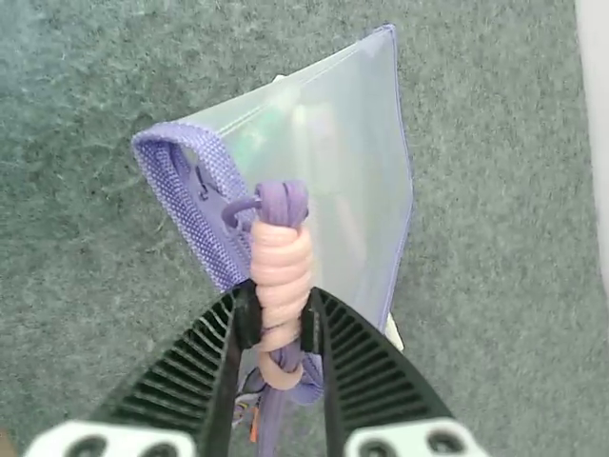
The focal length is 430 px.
### Distance between point column 490, row 292 and point column 383, row 81 please
(in inches) A rough figure will do.
8

### Calculate the distance from point column 192, row 400 to point column 492, row 317. (in inches) A rough figure will do.
13

### closest to cam between point column 451, row 113 and point column 192, row 400?
point column 192, row 400

### Could you work out the distance between point column 451, row 113 and point column 420, row 179, in inches? A rough figure will do.
2

